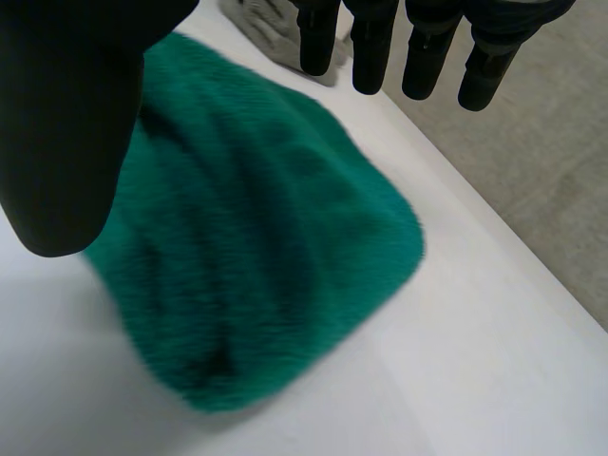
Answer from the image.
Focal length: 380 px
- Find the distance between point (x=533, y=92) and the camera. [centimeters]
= 64
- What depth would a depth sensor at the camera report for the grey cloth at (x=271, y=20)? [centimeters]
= 46
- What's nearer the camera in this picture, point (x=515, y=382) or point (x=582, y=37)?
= point (x=515, y=382)
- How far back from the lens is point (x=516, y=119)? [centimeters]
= 65
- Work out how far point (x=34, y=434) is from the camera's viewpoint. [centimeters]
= 12
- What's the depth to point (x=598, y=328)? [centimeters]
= 55
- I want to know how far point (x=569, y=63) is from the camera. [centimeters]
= 60
